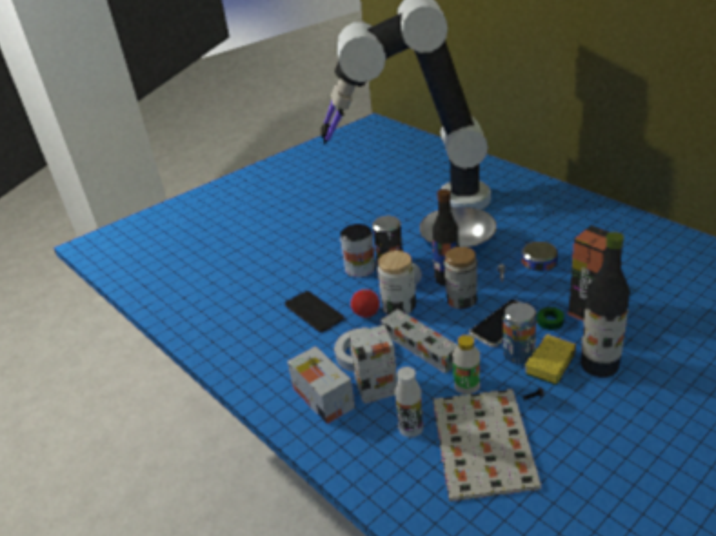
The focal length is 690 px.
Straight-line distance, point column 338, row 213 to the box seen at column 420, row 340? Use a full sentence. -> The distance from point column 338, row 213 to the box seen at column 420, row 340 is 0.63 m.
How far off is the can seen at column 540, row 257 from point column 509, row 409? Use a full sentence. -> The direct distance between point column 509, row 409 and the can seen at column 540, row 257 works out to 0.47 m.
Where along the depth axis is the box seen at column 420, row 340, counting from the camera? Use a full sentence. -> The z-distance from the camera to the box seen at column 420, row 340 is 1.39 m.
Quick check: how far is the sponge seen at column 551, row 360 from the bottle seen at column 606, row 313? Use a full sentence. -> A string stretched from the sponge seen at column 551, row 360 to the bottle seen at column 606, row 313 would measure 0.16 m.
